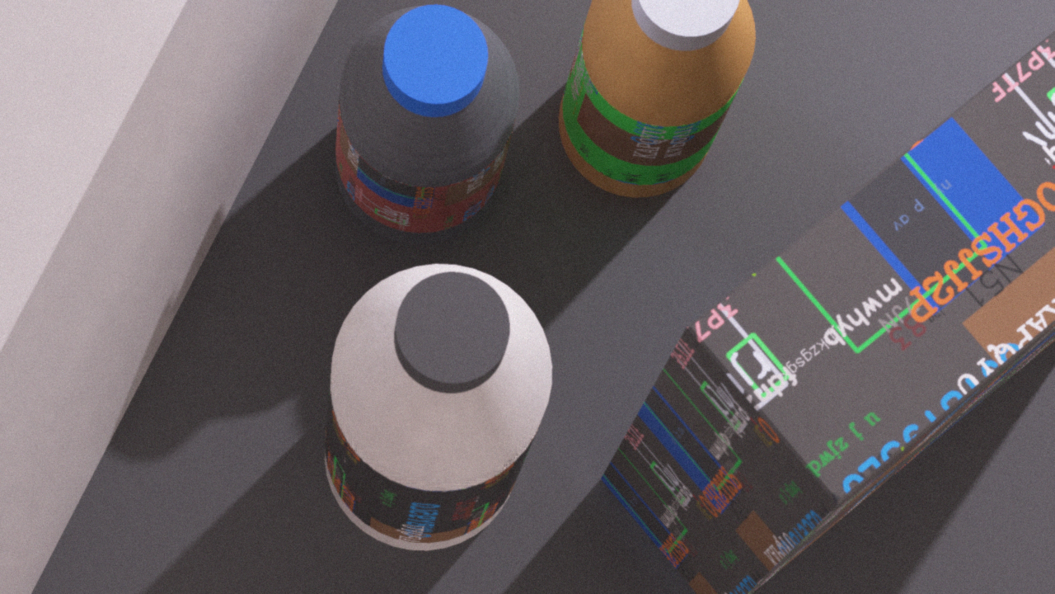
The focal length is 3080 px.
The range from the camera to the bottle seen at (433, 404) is 32.4 in.
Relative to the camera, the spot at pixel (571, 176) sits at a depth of 39.3 in.
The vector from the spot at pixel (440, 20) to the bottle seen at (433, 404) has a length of 5.0 in.
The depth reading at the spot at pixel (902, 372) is 30.5 in.
